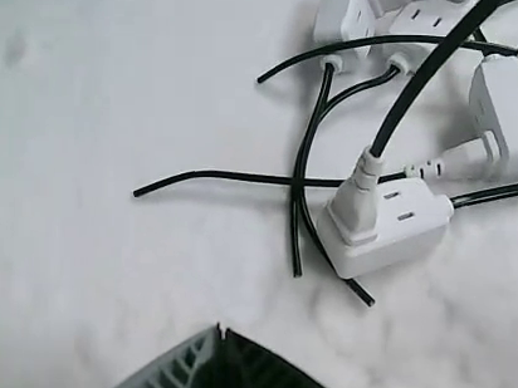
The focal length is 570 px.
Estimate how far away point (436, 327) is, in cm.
22.6
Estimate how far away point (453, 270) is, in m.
0.236
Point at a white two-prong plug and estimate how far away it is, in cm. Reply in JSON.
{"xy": [374, 225], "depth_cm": 21.7}
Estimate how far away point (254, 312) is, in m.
0.238
